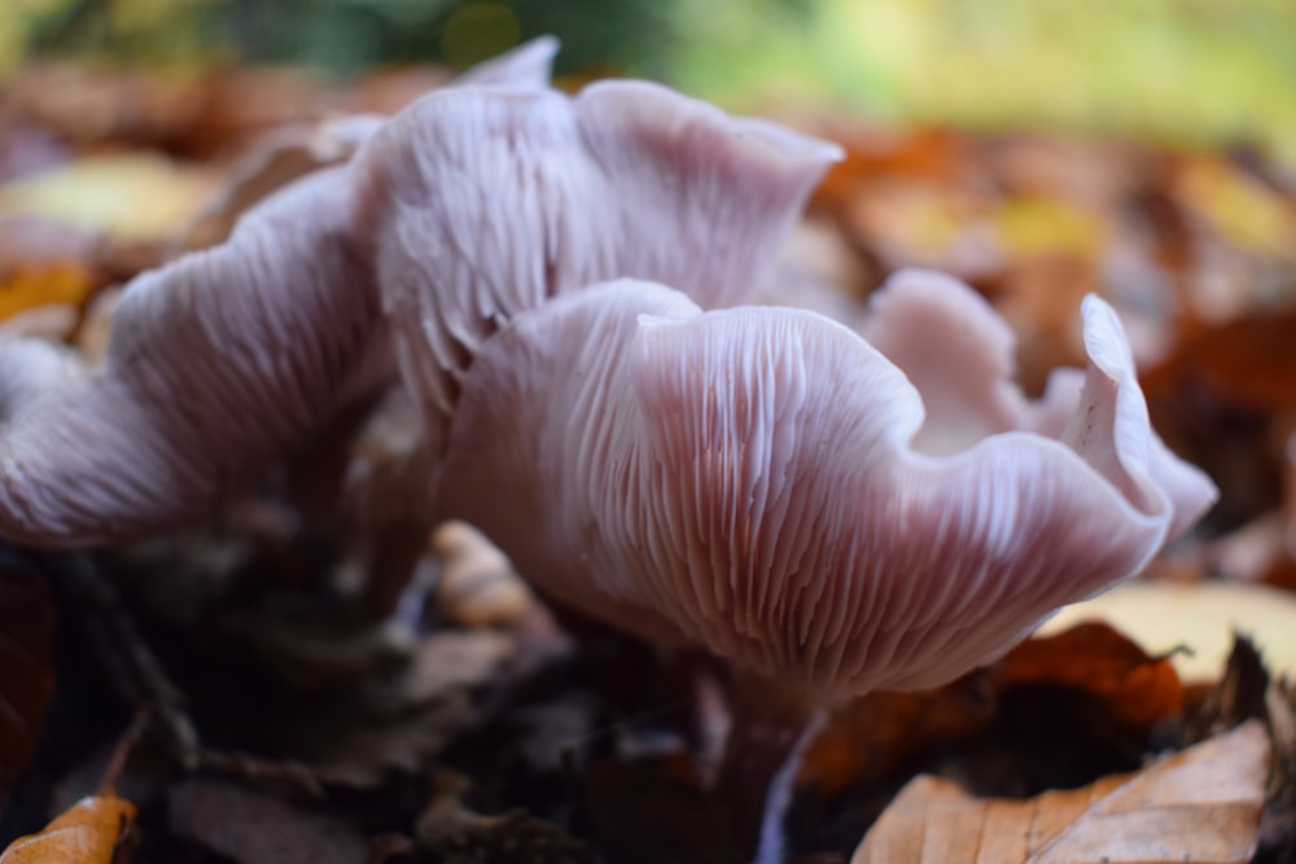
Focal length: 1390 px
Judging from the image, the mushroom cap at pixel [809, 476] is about 0.09 metres long.
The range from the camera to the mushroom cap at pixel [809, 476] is 0.15 metres.
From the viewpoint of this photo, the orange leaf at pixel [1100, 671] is 0.20 metres away.
